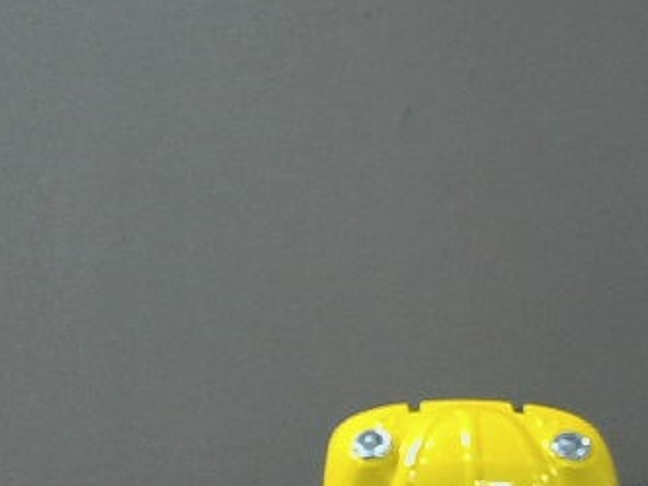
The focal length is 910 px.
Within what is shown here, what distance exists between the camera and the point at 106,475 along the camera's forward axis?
9.28 inches

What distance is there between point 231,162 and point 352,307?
53mm

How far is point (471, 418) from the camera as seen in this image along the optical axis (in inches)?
5.58

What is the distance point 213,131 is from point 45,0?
0.067 m

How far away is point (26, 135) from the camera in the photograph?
26.3 cm

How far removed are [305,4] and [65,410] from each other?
128 millimetres

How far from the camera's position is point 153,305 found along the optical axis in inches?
9.63

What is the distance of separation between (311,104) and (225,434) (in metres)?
0.091

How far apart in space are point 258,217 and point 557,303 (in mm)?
82

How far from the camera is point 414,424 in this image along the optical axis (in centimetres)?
14.4

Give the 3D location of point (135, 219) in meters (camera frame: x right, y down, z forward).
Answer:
(-0.051, -0.006, 0.251)

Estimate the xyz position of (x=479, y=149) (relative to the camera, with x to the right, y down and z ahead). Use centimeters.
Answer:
(4.1, -2.5, 24.0)

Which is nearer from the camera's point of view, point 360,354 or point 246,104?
point 360,354

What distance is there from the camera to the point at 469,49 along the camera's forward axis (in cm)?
24.7

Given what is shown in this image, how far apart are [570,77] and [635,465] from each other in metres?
0.102

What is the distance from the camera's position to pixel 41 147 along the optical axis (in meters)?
0.261

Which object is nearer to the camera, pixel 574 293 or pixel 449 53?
pixel 574 293

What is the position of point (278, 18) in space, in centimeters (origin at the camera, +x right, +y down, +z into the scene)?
(-1.3, -6.4, 25.9)

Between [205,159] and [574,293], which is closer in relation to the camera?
[574,293]

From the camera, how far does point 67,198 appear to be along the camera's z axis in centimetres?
25.6

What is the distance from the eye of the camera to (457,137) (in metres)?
0.242
